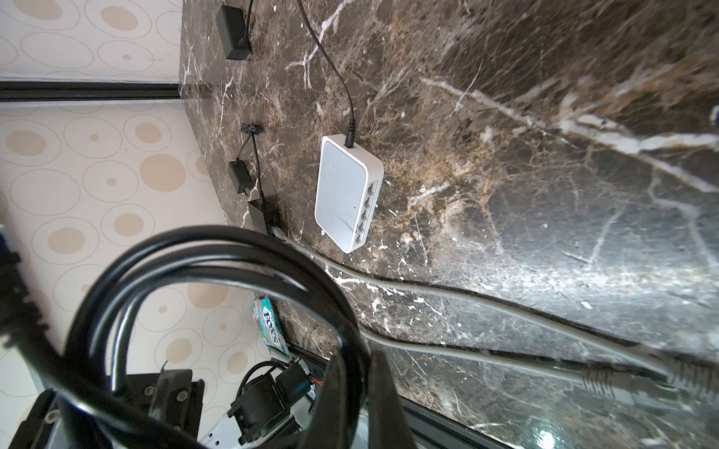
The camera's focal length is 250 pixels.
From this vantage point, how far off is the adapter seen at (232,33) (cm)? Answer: 33.3 centimeters.
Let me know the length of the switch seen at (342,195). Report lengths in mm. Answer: 108 millimeters.
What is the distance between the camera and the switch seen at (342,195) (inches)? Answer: 10.0 inches.
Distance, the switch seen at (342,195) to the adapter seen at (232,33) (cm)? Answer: 26.9 centimeters.
